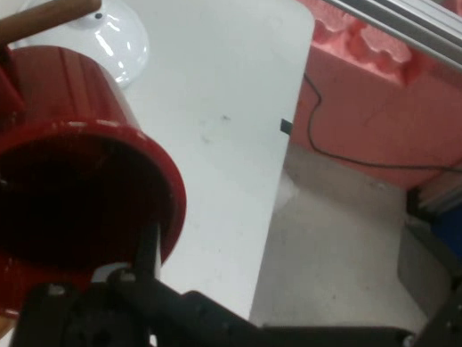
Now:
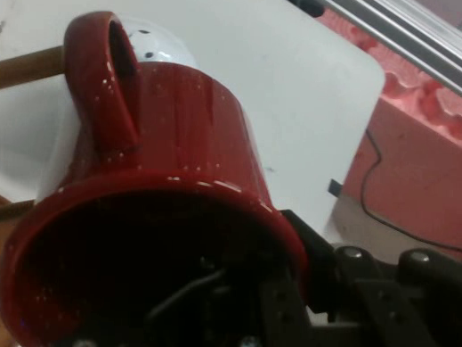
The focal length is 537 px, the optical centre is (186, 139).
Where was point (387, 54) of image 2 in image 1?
[312, 2]
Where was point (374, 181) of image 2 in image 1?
[316, 125]
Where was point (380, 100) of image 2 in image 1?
[312, 47]
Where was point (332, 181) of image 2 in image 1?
[283, 121]
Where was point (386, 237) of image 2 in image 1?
[334, 176]
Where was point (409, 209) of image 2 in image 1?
[351, 146]
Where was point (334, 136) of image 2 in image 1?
[277, 80]
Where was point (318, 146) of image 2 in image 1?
[264, 90]
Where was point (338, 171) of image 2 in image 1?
[285, 110]
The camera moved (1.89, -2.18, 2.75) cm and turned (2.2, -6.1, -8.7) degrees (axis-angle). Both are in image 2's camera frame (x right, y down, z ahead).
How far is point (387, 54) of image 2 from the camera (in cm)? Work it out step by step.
Match in image 1: (312, 2)
Lens distortion: small
Corrected for the turn = (312, 2) rotated by (-2.2, 6.1, 8.7) degrees = (391, 45)
Parallax in y = 45 - 54 = -9 px, too small to triangulate
Estimated depth ≈ 108.7 cm
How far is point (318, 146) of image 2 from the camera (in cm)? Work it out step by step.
Match in image 1: (264, 90)
Lens distortion: small
Corrected for the turn = (264, 90) rotated by (-2.2, 6.1, 8.7) degrees = (328, 127)
Parallax in y = 127 - 146 = -19 px
Pixels from centre = 127 - 139 = -12 px
Depth = (focal length × move down - pixels from centre × move ahead) / parallax = (537 × (-2.18) - (-12) × 2.75) / (-19) = (-1170.66 - (-33)) / (-19) = -1137.66 / (-19) = 59.9 cm
